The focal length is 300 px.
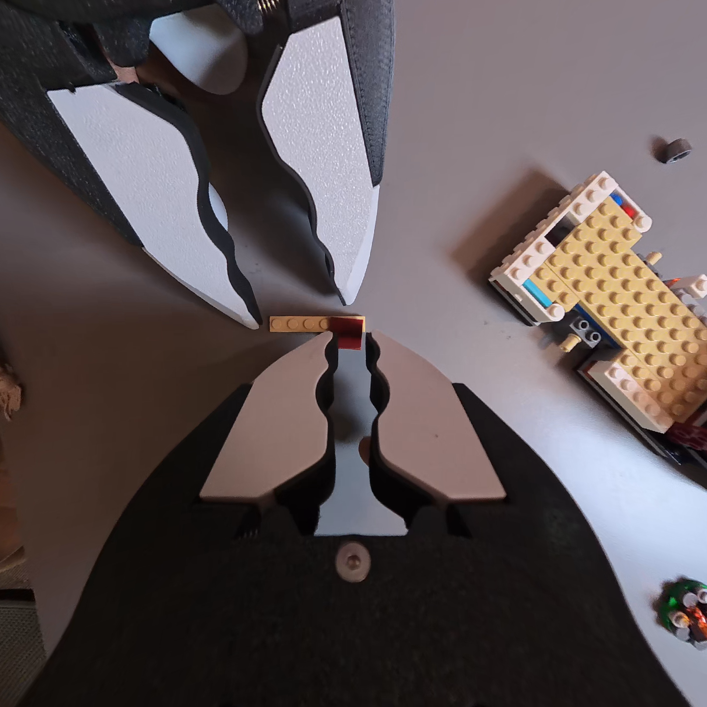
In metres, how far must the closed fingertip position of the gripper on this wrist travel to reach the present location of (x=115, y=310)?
0.12

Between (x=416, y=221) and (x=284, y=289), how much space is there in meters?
0.08

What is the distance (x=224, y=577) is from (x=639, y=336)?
18.1 cm

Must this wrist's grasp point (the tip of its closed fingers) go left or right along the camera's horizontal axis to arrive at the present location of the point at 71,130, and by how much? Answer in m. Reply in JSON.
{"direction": "left", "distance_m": 0.073}

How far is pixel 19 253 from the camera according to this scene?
0.15 m

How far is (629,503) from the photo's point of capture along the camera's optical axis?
6.26 inches

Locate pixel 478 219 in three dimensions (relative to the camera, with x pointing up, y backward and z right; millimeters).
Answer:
(69, -153, 65)

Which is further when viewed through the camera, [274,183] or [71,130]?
[274,183]

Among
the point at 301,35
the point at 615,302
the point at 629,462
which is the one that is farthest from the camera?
the point at 629,462

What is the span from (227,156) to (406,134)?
9.1 centimetres

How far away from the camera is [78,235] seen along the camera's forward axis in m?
0.15

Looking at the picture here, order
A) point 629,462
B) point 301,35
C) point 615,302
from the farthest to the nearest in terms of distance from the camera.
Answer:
point 629,462 > point 615,302 > point 301,35

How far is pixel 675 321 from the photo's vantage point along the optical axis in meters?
0.14

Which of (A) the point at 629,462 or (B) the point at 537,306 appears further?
(A) the point at 629,462

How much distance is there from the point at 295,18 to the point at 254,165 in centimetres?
8.9

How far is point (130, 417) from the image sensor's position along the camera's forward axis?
15.3 cm

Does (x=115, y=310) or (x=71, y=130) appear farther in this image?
(x=115, y=310)

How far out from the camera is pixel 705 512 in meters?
0.16

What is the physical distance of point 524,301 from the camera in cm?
13.9

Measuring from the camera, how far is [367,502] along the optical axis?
0.16m

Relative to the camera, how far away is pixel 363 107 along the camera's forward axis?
0.09 meters

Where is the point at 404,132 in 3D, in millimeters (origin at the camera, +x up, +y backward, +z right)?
(112, -150, 26)

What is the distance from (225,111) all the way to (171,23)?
7.5 centimetres

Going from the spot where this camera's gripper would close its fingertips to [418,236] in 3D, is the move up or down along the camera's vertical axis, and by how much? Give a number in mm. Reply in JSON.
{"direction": "up", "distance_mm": 52}

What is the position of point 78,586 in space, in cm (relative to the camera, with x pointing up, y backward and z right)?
(-12.2, -15.5, -14.4)

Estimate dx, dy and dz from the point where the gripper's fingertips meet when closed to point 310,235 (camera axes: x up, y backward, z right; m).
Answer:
(0.052, -0.008, -0.022)

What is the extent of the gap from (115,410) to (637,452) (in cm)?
27.5
